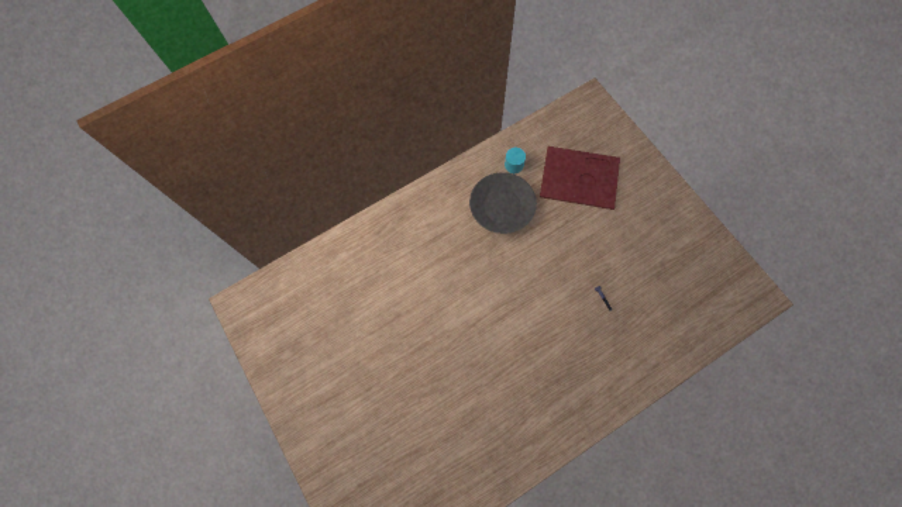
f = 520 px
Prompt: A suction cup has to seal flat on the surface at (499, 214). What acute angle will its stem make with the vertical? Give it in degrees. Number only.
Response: 2

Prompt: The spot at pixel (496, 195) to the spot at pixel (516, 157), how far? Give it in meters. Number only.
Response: 0.095

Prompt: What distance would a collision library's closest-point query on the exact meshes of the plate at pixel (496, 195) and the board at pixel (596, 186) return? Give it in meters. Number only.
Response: 0.018

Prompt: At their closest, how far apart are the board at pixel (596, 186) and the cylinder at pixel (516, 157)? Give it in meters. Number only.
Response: 0.046

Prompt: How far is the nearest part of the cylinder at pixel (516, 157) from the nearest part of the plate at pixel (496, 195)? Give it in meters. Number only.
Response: 0.012

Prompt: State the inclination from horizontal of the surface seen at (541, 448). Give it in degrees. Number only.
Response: 0

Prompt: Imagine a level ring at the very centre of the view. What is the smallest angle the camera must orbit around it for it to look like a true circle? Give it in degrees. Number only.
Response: 19

